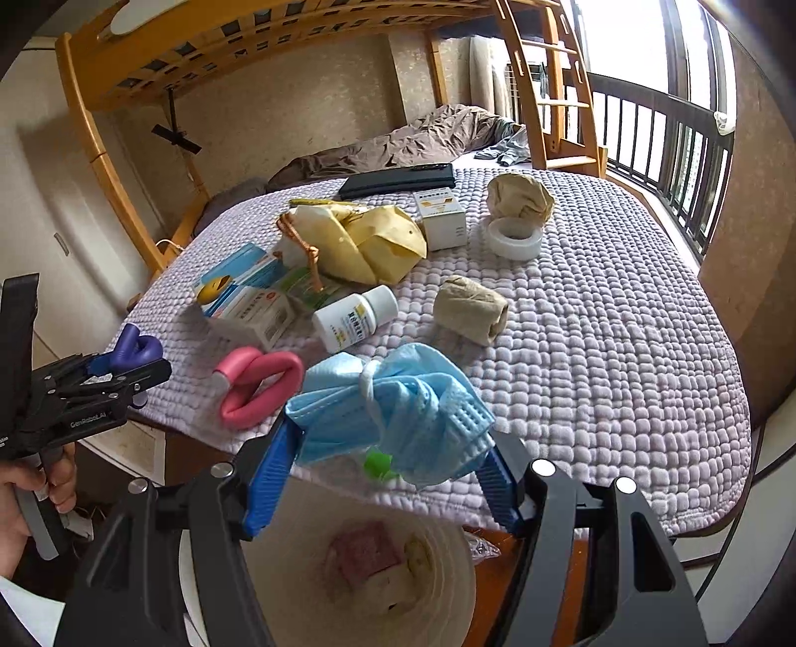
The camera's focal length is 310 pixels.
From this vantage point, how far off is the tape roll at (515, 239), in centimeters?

approximately 23.7 centimeters

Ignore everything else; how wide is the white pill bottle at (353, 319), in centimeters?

approximately 3.0 centimeters

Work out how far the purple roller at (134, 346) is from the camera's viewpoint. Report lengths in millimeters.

approximately 196 millimeters

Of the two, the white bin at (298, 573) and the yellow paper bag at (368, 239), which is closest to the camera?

the yellow paper bag

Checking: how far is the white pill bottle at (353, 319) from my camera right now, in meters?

approximately 0.193 meters

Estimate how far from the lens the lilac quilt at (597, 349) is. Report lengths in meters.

approximately 0.165 meters

